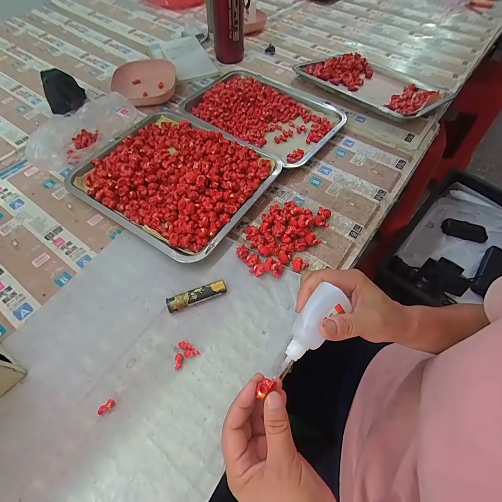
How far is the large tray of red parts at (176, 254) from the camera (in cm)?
48.7
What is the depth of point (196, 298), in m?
0.372
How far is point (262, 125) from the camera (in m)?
0.574
